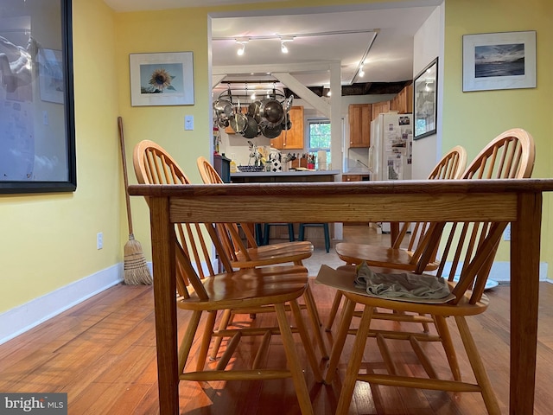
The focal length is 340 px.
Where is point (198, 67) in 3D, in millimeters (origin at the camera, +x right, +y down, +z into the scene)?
(-625, -1116, 2740)

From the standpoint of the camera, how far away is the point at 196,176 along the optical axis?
281 centimetres

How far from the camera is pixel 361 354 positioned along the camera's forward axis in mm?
975

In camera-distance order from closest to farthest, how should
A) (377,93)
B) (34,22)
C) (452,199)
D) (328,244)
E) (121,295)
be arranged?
(452,199)
(34,22)
(121,295)
(328,244)
(377,93)

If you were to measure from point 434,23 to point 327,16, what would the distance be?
35.7 inches

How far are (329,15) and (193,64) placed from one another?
1.28m

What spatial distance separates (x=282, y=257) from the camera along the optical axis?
1471mm

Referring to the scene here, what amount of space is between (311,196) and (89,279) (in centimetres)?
212

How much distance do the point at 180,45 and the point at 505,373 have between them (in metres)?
2.92

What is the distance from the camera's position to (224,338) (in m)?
1.71

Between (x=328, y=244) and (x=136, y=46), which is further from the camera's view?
(x=328, y=244)

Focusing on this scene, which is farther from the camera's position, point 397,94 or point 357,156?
point 357,156

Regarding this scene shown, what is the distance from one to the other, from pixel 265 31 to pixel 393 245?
260cm

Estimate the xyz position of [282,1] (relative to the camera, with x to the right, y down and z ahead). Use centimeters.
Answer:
(5, -161, 268)

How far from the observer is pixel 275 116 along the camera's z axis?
4.77m

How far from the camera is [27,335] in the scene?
1.74 m

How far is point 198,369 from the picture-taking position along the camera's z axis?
127cm

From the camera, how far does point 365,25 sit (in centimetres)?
327

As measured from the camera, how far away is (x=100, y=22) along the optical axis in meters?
2.58

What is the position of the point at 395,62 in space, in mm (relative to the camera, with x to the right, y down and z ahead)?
(1573, -1917, 4539)

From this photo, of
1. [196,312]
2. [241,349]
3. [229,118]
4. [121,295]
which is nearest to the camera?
[196,312]

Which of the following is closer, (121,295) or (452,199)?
(452,199)

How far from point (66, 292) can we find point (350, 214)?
2036 millimetres
